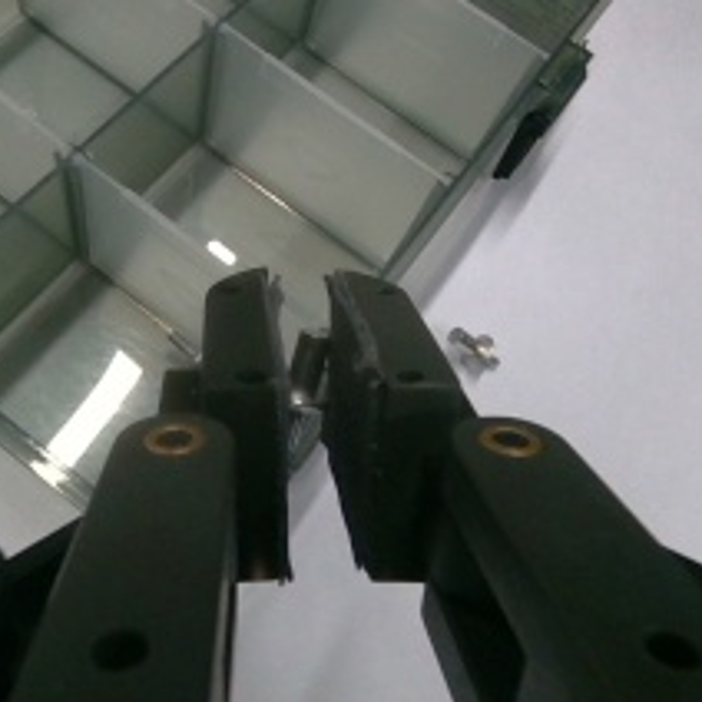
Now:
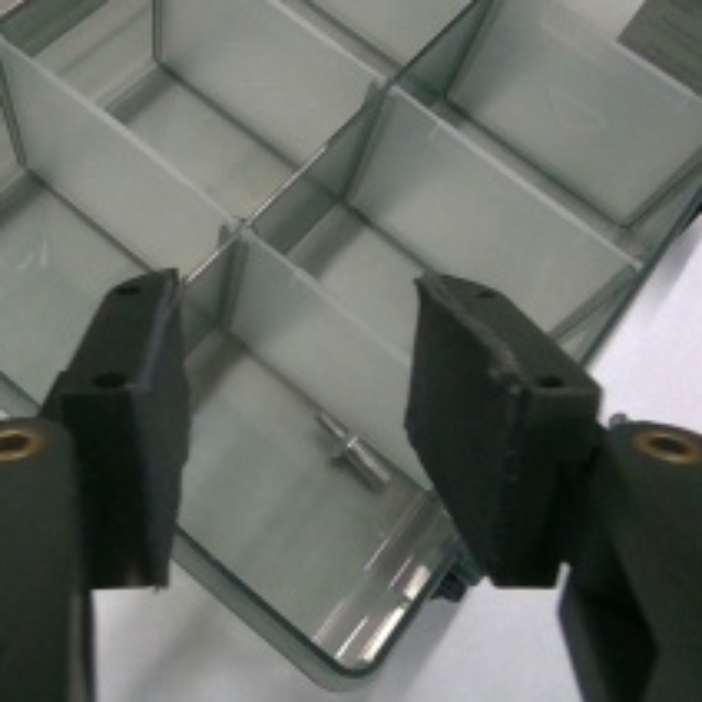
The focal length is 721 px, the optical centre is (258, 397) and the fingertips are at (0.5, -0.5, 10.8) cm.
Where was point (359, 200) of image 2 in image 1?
[215, 138]
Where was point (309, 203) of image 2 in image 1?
[156, 137]
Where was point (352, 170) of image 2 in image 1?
[203, 108]
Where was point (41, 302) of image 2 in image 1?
out of view
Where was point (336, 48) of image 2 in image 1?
out of view
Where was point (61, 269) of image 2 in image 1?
out of view
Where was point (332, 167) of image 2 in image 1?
[182, 103]
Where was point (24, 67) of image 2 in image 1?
out of view
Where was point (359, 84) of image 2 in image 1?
[193, 22]
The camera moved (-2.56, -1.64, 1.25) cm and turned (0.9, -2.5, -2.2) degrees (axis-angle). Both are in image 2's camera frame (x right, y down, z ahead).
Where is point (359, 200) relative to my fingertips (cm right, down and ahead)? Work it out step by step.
In image 1: (215, 138)
Lens distortion: small
With the camera's turn undone = (215, 138) rotated by (-0.9, 2.5, 2.2) degrees = (256, 150)
Parallax in x = 256 − 359 = -103 px
Pixels from centre = 256 − 258 = -2 px
Depth = (focal length × move right − pixels from centre × move ahead) / parallax = (721 × (-2.56) − (-2) × 1.25) / (-103) = (-1845.76 − (-2.5)) / (-103) = -1843.26 / (-103) = 17.9 cm
Right of the camera = (x − centre x) × depth / focal length = (359 − 258) × 17.9 / 721 = 2.5 cm
Down from the camera = (y − centre y) × depth / focal length = (200 − 397) × 17.9 / 721 = -4.9 cm
Offset = (right, down, depth) − fingertips = (2.5, -4.9, 17.9) − (0.5, -0.5, 10.8) = (2.0, -4.4, 7.1) cm
Between the fingers? no
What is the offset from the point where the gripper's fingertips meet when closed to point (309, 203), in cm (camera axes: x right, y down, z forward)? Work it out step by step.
In image 1: (156, 137)
Lens distortion: small
With the camera's turn undone = (156, 137) rotated by (-0.9, 2.5, 2.2) degrees = (198, 148)
Parallax in x = 198 − 309 = -111 px
Pixels from centre = 198 − 258 = -60 px
Depth = (focal length × move right − pixels from centre × move ahead) / parallax = (721 × (-2.56) − (-60) × 1.25) / (-111) = (-1845.76 − (-75)) / (-111) = -1770.76 / (-111) = 16.0 cm
Right of the camera = (x − centre x) × depth / focal length = (309 − 258) × 16.0 / 721 = 1.1 cm
Down from the camera = (y − centre y) × depth / focal length = (203 − 397) × 16.0 / 721 = -4.3 cm
Offset = (right, down, depth) − fingertips = (1.1, -4.3, 16.0) − (0.5, -0.5, 10.8) = (0.6, -3.8, 5.2) cm
Between the fingers? no
